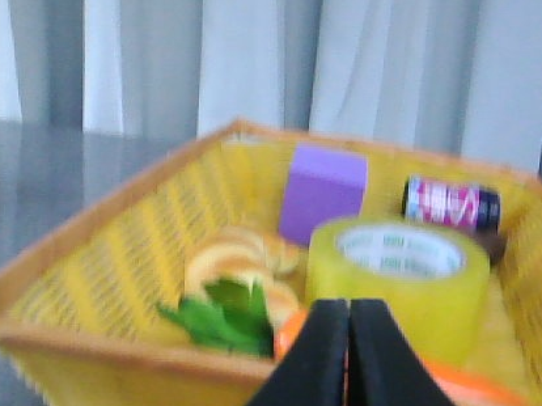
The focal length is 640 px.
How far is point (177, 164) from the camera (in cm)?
44.8
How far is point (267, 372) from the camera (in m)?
0.221
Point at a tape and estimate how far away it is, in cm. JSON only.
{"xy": [432, 301], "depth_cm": 34.7}
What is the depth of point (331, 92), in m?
0.750
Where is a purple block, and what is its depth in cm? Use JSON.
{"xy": [327, 178], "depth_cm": 48.0}
